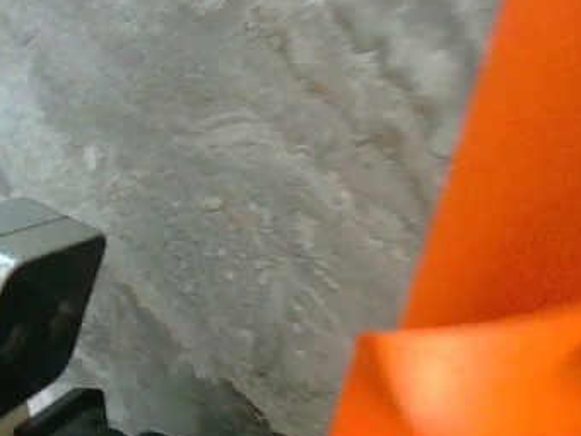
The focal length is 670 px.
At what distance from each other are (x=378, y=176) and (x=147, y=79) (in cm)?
11.0

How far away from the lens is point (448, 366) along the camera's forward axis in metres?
0.12

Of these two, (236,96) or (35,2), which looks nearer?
(236,96)

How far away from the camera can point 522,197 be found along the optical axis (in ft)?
0.40

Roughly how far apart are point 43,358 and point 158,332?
0.08 metres

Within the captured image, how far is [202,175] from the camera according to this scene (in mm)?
208

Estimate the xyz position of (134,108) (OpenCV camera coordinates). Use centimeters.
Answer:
(-5.5, -3.8, 23.9)

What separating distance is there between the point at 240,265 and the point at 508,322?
3.66 inches

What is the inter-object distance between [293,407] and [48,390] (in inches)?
6.52

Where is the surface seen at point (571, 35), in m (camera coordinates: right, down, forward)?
(0.048, -0.031, 0.116)

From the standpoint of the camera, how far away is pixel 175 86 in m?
0.22

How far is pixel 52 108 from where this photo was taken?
293 millimetres

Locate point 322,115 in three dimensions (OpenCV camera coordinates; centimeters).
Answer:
(0.8, -2.5, 17.0)

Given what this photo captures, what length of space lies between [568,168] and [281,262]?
0.277 ft

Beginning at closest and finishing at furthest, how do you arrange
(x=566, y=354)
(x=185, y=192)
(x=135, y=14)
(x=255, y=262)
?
(x=566, y=354) < (x=255, y=262) < (x=185, y=192) < (x=135, y=14)

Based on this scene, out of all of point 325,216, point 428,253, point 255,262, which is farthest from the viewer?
point 255,262

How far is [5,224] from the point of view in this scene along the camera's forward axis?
0.14 meters

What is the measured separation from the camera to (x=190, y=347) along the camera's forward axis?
0.21 metres

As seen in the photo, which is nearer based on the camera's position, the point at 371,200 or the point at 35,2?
the point at 371,200

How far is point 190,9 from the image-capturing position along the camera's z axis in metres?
0.21

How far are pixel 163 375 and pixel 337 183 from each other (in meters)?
0.10

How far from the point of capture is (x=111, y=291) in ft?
0.83
